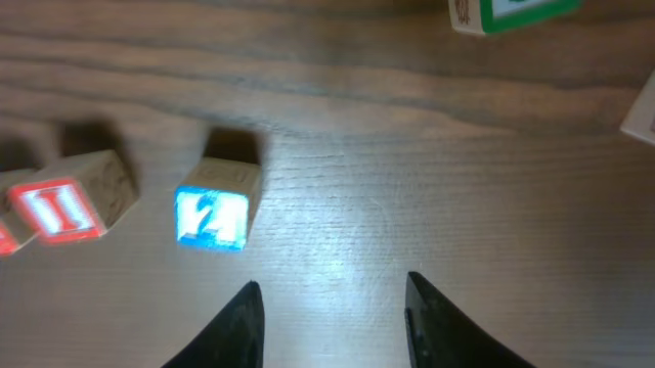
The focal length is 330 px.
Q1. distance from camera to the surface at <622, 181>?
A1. 163 mm

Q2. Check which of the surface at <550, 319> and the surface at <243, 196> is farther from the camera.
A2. The surface at <550, 319>

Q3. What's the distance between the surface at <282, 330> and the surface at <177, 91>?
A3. 159 mm

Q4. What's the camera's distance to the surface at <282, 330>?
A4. 217 mm

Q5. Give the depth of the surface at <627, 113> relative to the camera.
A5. 148 mm

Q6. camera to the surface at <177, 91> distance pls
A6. 146 mm

